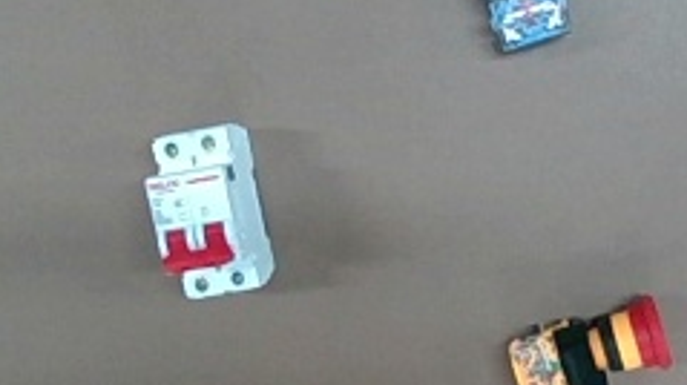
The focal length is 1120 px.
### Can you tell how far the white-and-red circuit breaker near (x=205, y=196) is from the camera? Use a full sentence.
The white-and-red circuit breaker near (x=205, y=196) sits 49 centimetres from the camera.

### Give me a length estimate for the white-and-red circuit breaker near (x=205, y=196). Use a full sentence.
The longest side of the white-and-red circuit breaker near (x=205, y=196) is approximately 8 centimetres.

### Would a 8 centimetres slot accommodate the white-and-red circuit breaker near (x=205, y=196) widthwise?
Yes

